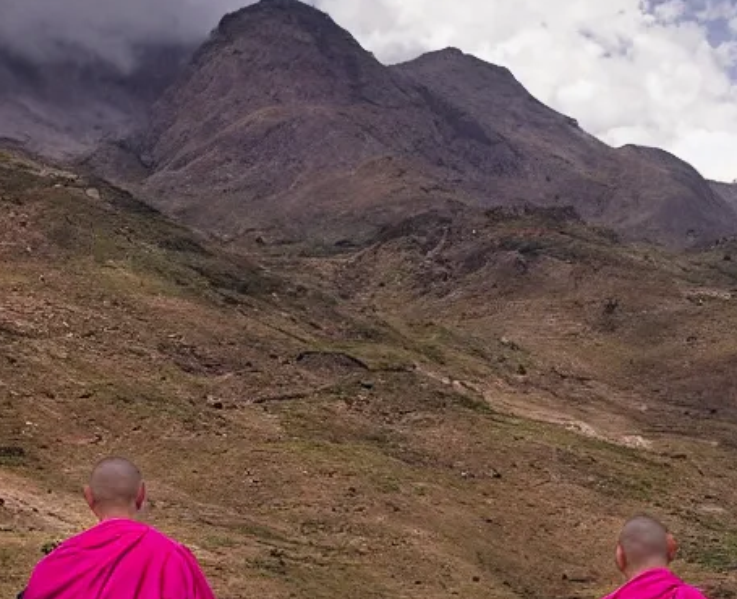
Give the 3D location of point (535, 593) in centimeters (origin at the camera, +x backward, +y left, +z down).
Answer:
(-2022, -316, 562)

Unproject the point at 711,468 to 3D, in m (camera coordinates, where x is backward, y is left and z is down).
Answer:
(-31.60, -10.35, 5.06)

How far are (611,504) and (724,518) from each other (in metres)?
3.25

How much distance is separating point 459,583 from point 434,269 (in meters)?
46.4

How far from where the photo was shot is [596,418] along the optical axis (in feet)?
126

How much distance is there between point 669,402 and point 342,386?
1762 centimetres

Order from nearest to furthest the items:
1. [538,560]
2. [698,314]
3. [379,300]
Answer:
[538,560]
[698,314]
[379,300]

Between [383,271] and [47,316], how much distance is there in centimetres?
3918

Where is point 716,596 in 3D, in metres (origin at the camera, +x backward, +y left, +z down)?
(-20.09, -6.76, 5.76)

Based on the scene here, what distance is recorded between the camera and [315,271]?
67529 millimetres

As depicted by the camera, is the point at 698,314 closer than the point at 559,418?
No

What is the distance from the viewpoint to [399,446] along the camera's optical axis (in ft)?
92.5

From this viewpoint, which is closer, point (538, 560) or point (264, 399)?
point (538, 560)

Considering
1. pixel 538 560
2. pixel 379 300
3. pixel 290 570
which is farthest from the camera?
pixel 379 300

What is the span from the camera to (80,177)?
53167mm

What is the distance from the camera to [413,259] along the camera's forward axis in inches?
2680

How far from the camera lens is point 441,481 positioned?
84.4 ft

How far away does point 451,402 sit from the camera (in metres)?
32.8

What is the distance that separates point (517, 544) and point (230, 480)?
20.4ft

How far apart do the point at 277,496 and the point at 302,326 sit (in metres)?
16.8

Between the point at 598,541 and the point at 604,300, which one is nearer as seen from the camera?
the point at 598,541

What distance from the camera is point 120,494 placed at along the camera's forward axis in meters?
5.74

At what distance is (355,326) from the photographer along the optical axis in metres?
41.5
